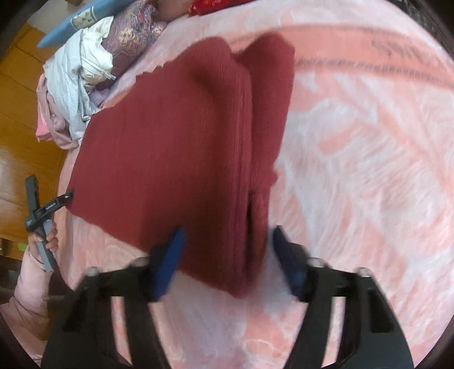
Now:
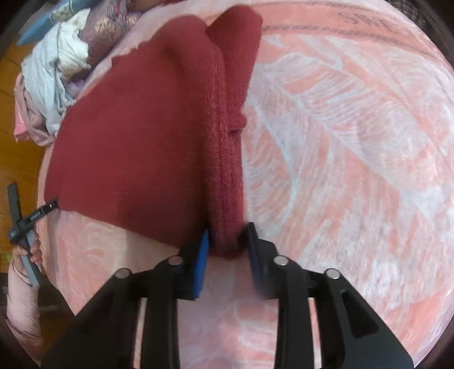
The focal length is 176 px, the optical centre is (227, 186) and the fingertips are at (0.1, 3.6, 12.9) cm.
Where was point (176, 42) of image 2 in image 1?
[203, 69]
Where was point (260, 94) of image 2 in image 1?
[292, 152]
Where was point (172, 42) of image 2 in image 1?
[199, 68]
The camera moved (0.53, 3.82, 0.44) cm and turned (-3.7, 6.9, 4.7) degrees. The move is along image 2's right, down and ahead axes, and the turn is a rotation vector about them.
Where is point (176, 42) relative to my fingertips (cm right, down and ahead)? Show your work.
Same point in image 1: (203, 69)
Lens distortion: too large to triangulate
Estimated depth ≈ 16.1 cm
Right of the camera ≈ -6.7 cm
Down from the camera ≈ -18.5 cm
Offset = (right, down, depth) − fingertips = (-6.7, -18.5, 16.1) − (0.1, 3.6, 12.9) = (-6.8, -22.1, 3.2) cm
Would closing now pinch that exact spot? no
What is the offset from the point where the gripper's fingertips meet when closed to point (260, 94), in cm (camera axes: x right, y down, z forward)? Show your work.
Same point in image 1: (292, 152)
Lens distortion: too large to triangulate
Estimated depth ≈ 13.5 cm
Right of the camera ≈ 2.8 cm
Down from the camera ≈ -7.9 cm
Offset = (right, down, depth) − fingertips = (2.8, -7.9, 13.5) − (0.1, 3.6, 12.9) = (2.7, -11.5, 0.6) cm
Would closing now pinch that exact spot? no
